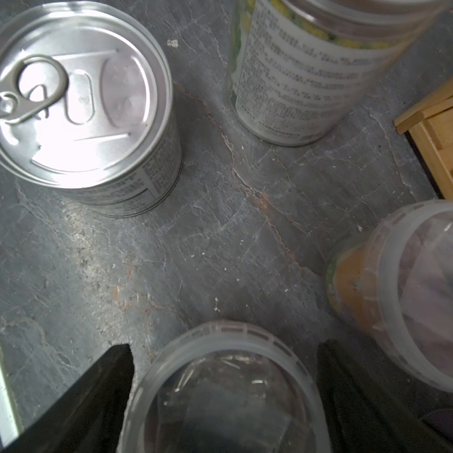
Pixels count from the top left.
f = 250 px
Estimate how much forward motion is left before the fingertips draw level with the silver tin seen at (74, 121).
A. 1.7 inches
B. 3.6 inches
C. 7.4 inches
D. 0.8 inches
A
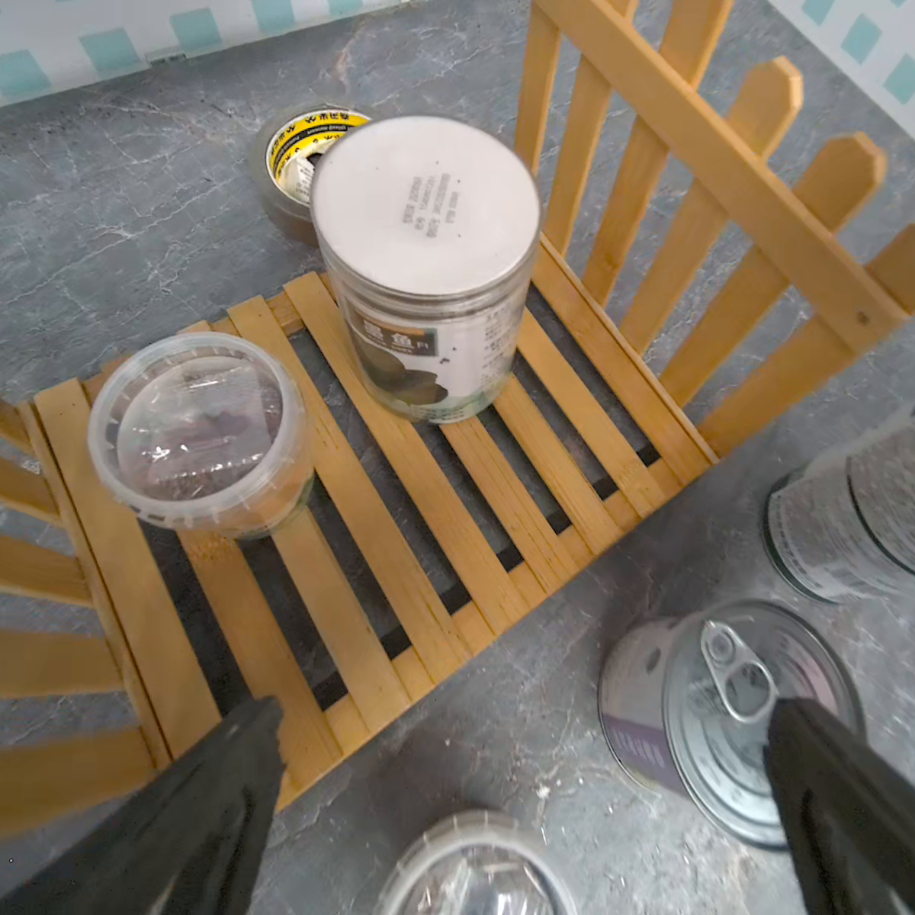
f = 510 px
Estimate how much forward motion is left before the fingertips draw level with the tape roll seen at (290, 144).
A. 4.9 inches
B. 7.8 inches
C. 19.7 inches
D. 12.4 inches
D
